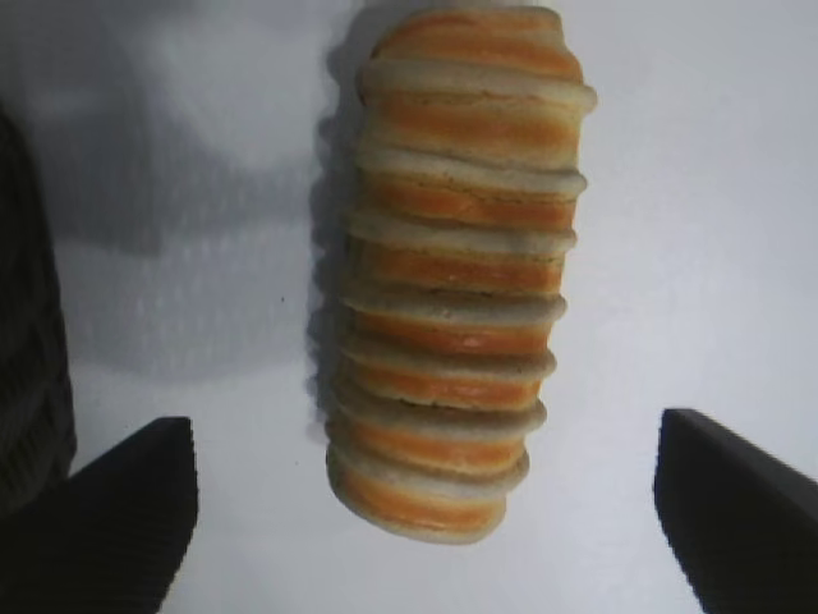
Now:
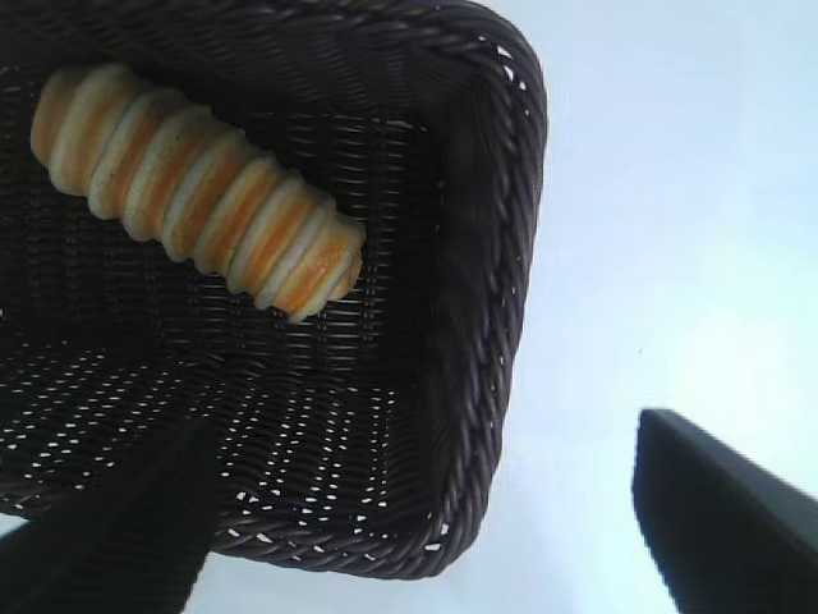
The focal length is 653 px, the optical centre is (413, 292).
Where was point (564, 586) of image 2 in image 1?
out of view
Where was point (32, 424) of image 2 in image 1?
out of view
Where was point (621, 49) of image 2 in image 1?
out of view
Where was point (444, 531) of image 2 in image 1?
out of view
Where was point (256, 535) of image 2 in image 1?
out of view
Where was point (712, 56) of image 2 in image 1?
out of view
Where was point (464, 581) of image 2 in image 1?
out of view
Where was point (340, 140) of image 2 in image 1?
out of view
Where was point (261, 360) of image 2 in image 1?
out of view
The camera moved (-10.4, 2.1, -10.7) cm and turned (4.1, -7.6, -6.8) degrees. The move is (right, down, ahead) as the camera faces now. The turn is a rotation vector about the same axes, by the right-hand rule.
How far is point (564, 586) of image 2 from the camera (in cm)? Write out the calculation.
In image 1: out of view, so can't triangulate
Depth by eye ≈ 32.0 cm
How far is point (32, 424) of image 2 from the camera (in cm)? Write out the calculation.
In image 1: out of view, so can't triangulate
Depth by eye ≈ 26.7 cm
